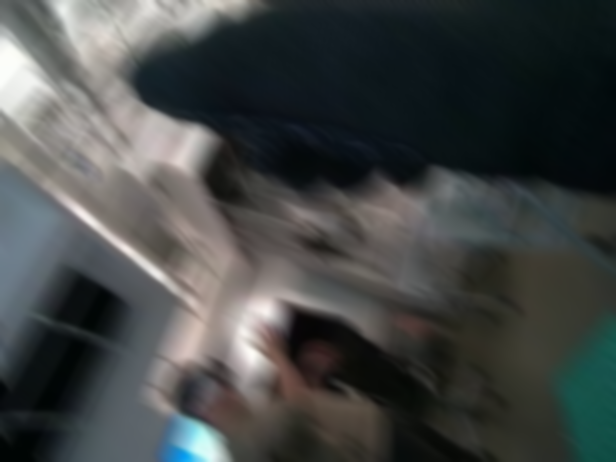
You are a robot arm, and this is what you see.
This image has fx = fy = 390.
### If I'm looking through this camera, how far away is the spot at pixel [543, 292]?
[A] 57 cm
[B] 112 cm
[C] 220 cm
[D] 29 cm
C

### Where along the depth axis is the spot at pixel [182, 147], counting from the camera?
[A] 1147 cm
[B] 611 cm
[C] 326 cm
C

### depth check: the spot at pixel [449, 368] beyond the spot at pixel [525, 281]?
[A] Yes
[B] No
A

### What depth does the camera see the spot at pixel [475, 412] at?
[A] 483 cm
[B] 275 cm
B

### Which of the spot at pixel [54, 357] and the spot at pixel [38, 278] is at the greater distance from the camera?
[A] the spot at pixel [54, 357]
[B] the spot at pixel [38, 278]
A

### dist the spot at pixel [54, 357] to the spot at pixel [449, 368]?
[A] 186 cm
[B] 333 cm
B

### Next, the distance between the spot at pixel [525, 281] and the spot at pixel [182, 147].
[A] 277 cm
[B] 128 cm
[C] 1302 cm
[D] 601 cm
A

